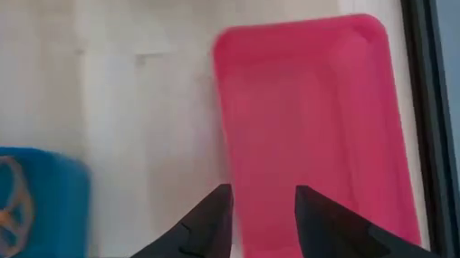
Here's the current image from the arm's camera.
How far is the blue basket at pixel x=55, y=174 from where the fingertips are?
About 20.8 cm
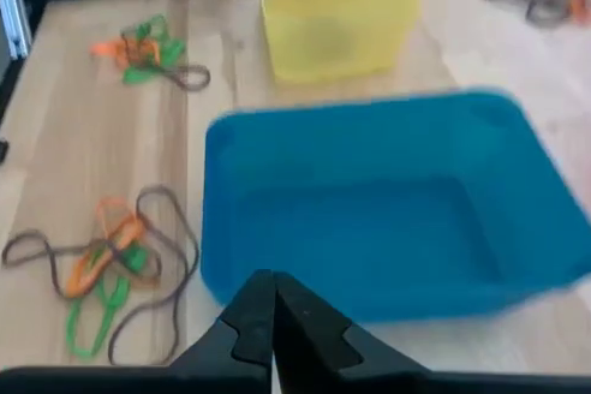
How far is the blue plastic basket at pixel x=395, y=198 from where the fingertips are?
About 19.9 cm
